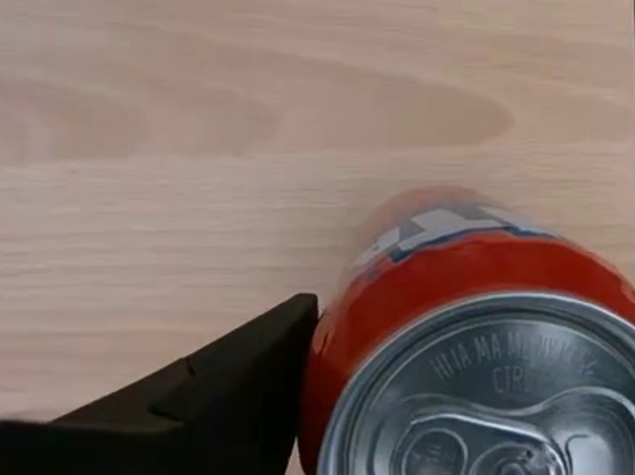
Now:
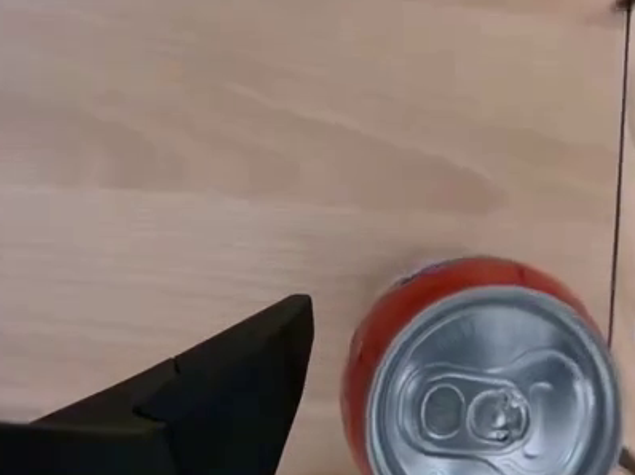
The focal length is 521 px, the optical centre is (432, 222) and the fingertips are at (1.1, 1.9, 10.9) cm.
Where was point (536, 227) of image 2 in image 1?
[550, 149]
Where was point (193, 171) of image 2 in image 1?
[159, 132]
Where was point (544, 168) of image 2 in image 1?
[552, 80]
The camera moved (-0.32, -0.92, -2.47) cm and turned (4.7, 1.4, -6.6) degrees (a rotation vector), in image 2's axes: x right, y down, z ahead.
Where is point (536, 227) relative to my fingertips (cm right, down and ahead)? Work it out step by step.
In image 1: (550, 149)
Lens distortion: small
Without the rotation = (550, 149) rotated by (-4.7, -1.4, 6.6) degrees = (541, 205)
Parallax in y = 205 − 227 = -22 px
Pixels from centre = 205 − 222 = -17 px
Depth = (focal length × move down − pixels from centre × move ahead) ÷ parallax = (521 × (-0.92) − (-17) × (-2.47)) ÷ (-22) = (-479.32 − 41.99) ÷ (-22) = -521.31 ÷ (-22) = 23.7 cm
Right of the camera = (x − centre x) × depth ÷ focal length = (536 − 432) × 23.7 ÷ 521 = 4.7 cm
Down from the camera = (y − centre y) × depth ÷ focal length = (227 − 222) × 23.7 ÷ 521 = 0.2 cm
From the fingertips = (right, down, depth) − fingertips = (4.7, 0.2, 23.7) − (1.1, 1.9, 10.9) = (3.6, -1.7, 12.8) cm
Between the fingers? no
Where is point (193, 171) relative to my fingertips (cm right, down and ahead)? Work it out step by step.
In image 1: (159, 132)
Lens distortion: small
Without the rotation = (159, 132) rotated by (-4.7, -1.4, 6.6) degrees = (156, 143)
Parallax in x = 156 − 193 = -37 px
Pixels from centre = 156 − 432 = -276 px
Depth = (focal length × move right − pixels from centre × move ahead) ÷ parallax = (521 × (-0.32) − (-276) × (-2.47)) ÷ (-37) = (-166.72 − 681.72) ÷ (-37) = -848.44 ÷ (-37) = 22.9 cm
Right of the camera = (x − centre x) × depth ÷ focal length = (193 − 432) × 22.9 ÷ 521 = -10.5 cm
Down from the camera = (y − centre y) × depth ÷ focal length = (171 − 222) × 22.9 ÷ 521 = -2.2 cm
From the fingertips = (right, down, depth) − fingertips = (-10.5, -2.2, 22.9) − (1.1, 1.9, 10.9) = (-11.6, -4.1, 12.0) cm
Between the fingers? no
